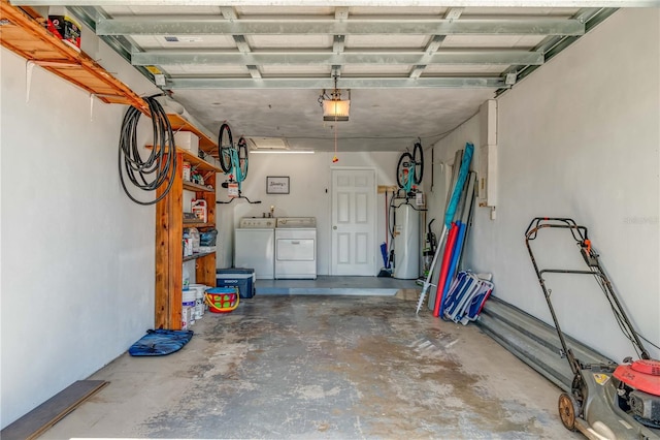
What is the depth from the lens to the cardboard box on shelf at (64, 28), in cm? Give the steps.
Opposite edges: (47, 14), (81, 41)
Physical size across the view ≈ 22.0 cm
Size in pixels = √((81 − 47)² + (41 − 14)²) = 43 px
Focal length ≈ 380 px
Distance = focal length × physical size / size in pixels = 380 × 22.0 / 43 = 194.4 cm
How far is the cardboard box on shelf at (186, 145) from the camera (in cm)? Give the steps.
Opposite edges: (173, 135), (199, 146)
Physical size across the view ≈ 28.1 cm
Size in pixels = √((199 − 173)² + (146 − 135)²) = 28 px
Distance = focal length × physical size / size in pixels = 380 × 28.1 / 28 = 381.4 cm
